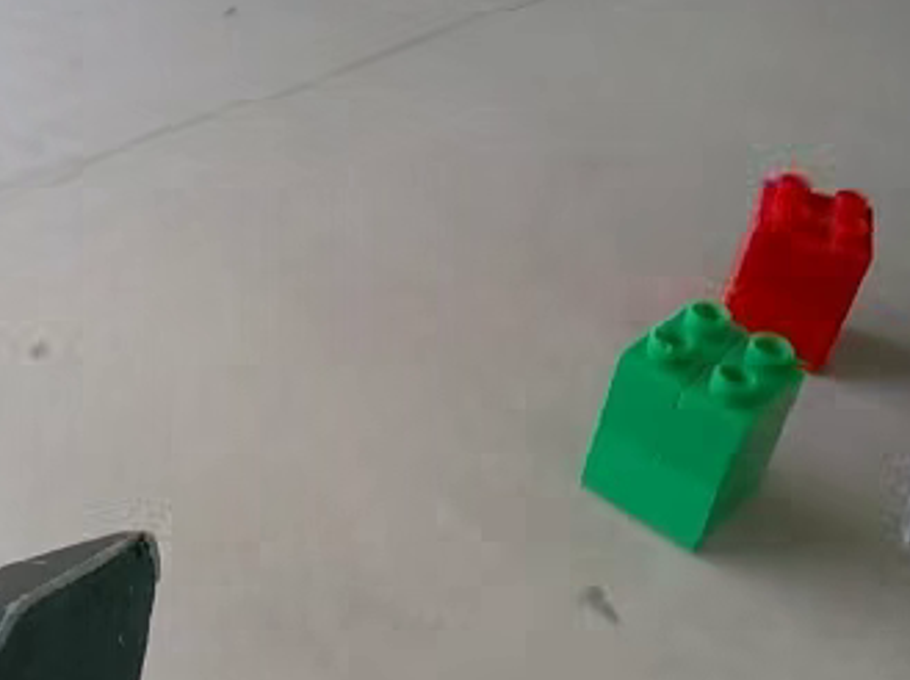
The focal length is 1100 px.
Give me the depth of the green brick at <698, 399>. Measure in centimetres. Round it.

22 centimetres

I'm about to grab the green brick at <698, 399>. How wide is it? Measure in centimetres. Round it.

4 centimetres

